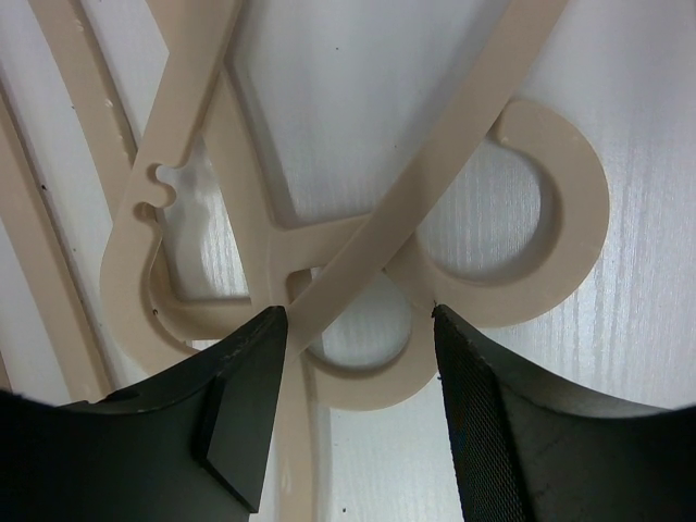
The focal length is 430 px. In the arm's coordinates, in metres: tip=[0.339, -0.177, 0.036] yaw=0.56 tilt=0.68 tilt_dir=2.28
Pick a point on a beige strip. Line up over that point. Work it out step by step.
Beige strip: at (23, 209)
Spot straight below the gripper: (362, 300)
Offset right in the picture ~ -0.140 m
Offset up in the picture ~ 0.036 m
Picture right, in the arm's axes = (cos(yaw), sin(yaw)) = (cos(0.56), sin(0.56)) = (0.847, 0.531)
Picture up, in the arm's axes = (-sin(yaw), cos(yaw)) = (-0.531, 0.847)
Move = offset right * picture right + offset up * picture up = -0.140 * (0.847, 0.531) + 0.036 * (-0.531, 0.847) = (-0.138, -0.044) m
New position = tip + move = (0.339, -0.177) + (-0.138, -0.044) = (0.201, -0.221) m
Distance to move = sqrt((-0.138)**2 + (-0.044)**2) = 0.145 m
Lined up before moving (within 0.02 m)? 0.145 >= 0.02, so no
